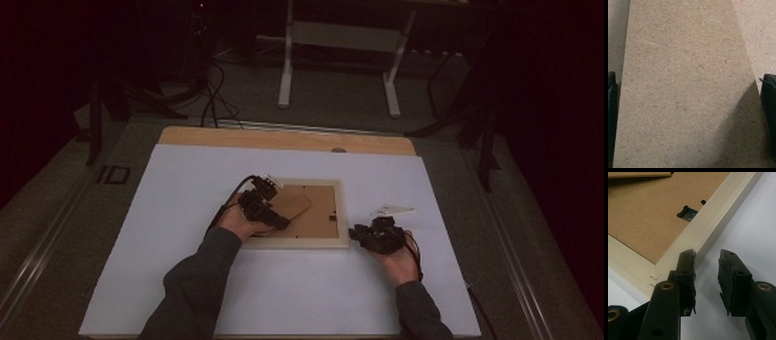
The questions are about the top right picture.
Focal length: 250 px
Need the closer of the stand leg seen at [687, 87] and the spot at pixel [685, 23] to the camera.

the stand leg seen at [687, 87]

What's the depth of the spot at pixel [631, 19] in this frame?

approximately 10.9 cm

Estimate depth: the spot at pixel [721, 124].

approximately 9.6 cm

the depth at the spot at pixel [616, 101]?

approximately 9.2 cm

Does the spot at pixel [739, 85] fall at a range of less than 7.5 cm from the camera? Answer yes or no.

no

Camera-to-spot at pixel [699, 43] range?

approximately 11.6 cm

